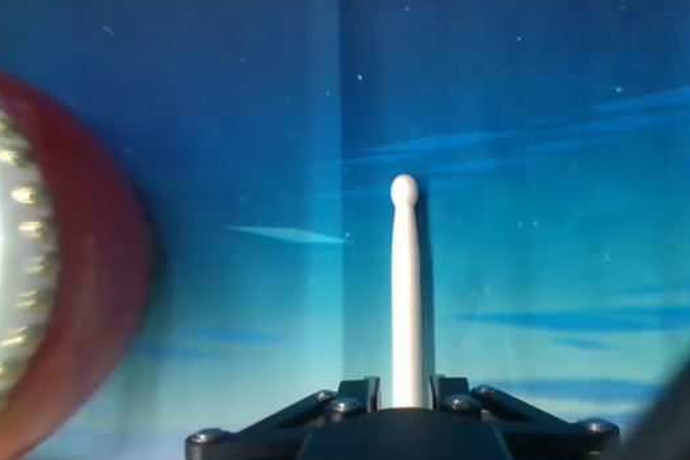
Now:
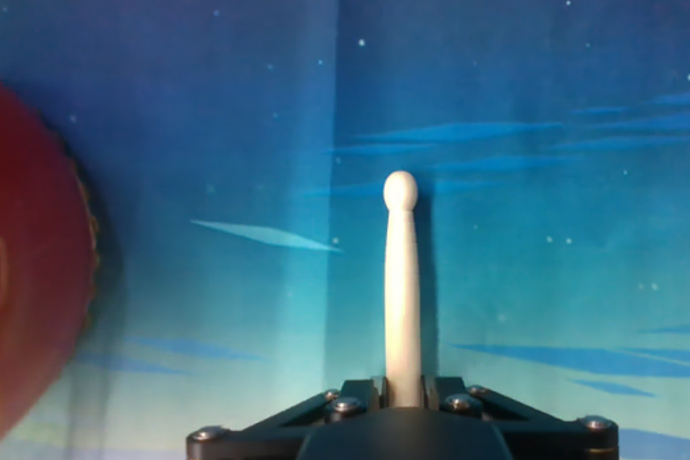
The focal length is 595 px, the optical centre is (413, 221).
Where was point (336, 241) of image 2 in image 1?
[348, 234]
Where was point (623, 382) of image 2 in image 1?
[590, 336]
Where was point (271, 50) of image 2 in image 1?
[286, 85]
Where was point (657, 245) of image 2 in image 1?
[607, 222]
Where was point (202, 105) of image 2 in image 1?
[231, 131]
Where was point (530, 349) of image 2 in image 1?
[513, 314]
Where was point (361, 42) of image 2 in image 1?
[360, 76]
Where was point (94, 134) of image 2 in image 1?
[140, 160]
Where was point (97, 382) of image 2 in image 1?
[148, 369]
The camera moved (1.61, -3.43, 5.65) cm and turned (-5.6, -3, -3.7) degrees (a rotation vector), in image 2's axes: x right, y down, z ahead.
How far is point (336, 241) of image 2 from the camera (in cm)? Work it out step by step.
Match in image 1: (348, 234)
Lens distortion: small
Without the rotation = (348, 234) rotated by (5.6, 3, 3.7) degrees = (380, 173)
Disparity in y = 173 - 241 = -68 px
Pixels from centre = 173 - 221 = -48 px
Depth = (focal length * move down - pixels from centre * move ahead) / disparity = (595 * (-3.43) - (-48) * 5.65) / (-68) = (-2040.85 - (-271.2)) / (-68) = -1769.65 / (-68) = 26.0 cm
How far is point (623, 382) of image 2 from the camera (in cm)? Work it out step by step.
Match in image 1: (590, 336)
Lens distortion: small
Without the rotation = (590, 336) rotated by (5.6, 3, 3.7) degrees = (616, 290)
Disparity in y = 290 - 382 = -92 px
Pixels from centre = 290 - 221 = 69 px
Depth = (focal length * move down - pixels from centre * move ahead) / disparity = (595 * (-3.43) - 69 * 5.65) / (-92) = (-2040.85 - 389.85) / (-92) = -2430.7 / (-92) = 26.4 cm
